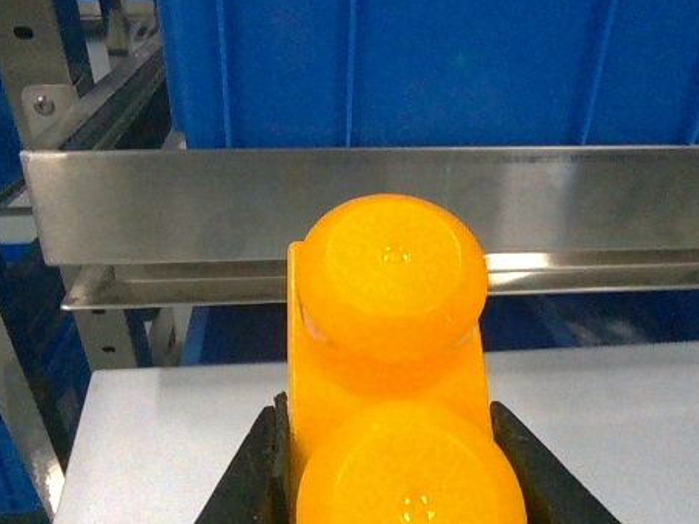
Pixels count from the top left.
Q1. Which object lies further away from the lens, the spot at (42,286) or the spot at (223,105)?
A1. the spot at (42,286)

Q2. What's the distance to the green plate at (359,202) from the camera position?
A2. not visible

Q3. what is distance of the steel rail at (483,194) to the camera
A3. 0.360 m

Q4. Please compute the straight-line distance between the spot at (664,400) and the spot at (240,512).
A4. 0.447 m

